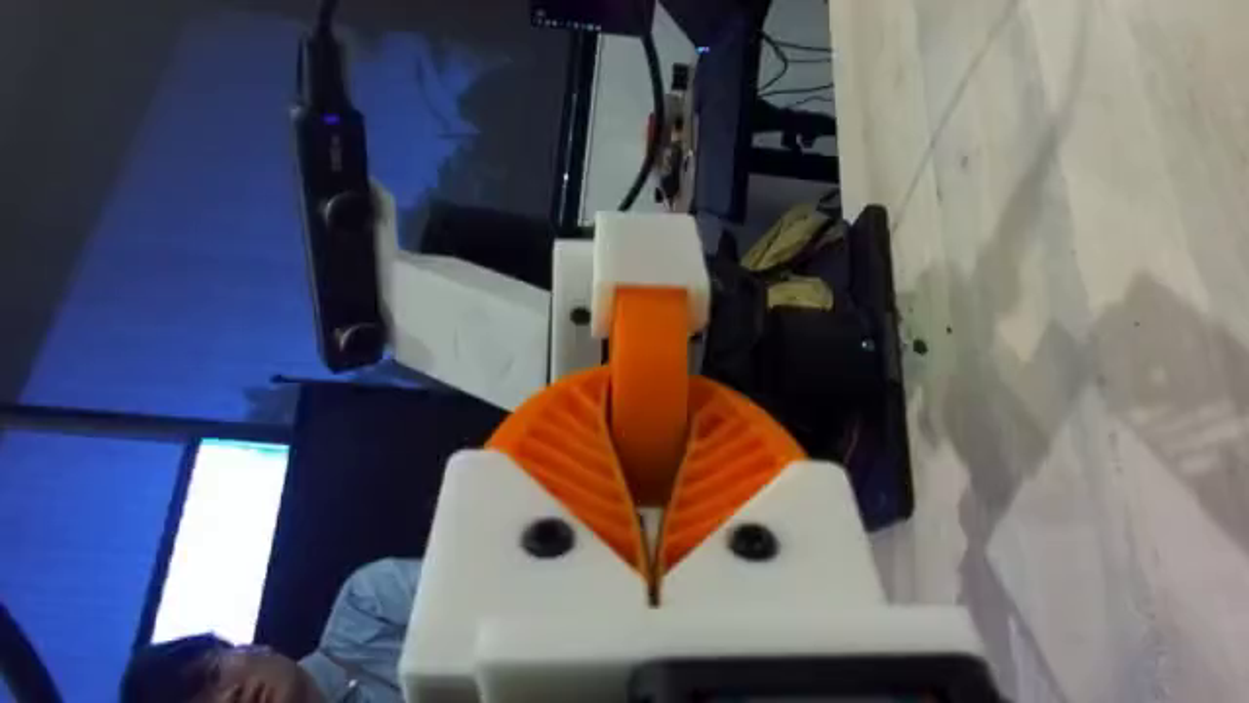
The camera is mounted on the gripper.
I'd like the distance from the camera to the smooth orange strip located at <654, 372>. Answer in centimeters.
17.6 cm.

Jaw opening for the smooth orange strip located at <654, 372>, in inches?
0.8 in.

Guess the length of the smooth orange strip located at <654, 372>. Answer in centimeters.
5.5 cm.

